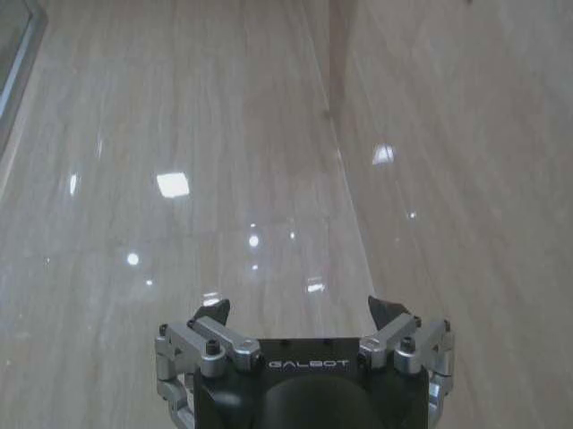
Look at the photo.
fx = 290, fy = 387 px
Estimate the depth separation of the point at (347,100) relative to the point at (477,371). -> 40.3 cm.
In this image, is the point at (100,247) over 40 cm away from the camera? -> Yes.
What's the straight distance from the point at (243,206) over to the point at (347,100)? -> 38.0 cm.
The point at (353,258) is how far from the camera? -> 80.4 cm.
